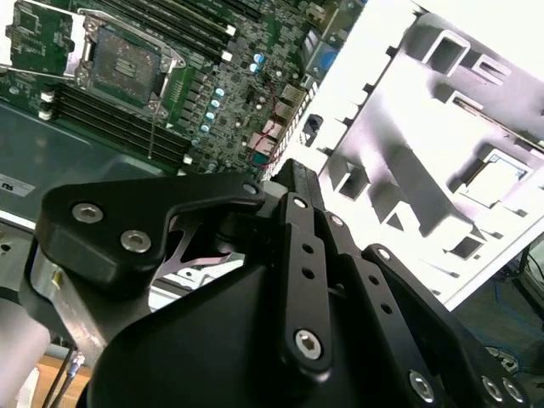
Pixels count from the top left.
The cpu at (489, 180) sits 37.1 cm from the camera.
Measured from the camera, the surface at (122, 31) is 30.6 cm away.
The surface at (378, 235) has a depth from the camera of 44.5 cm.
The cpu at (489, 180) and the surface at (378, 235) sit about 14.2 cm from each other.
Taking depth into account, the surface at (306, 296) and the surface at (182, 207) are 4.2 cm apart.
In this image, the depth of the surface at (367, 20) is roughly 16.5 cm.
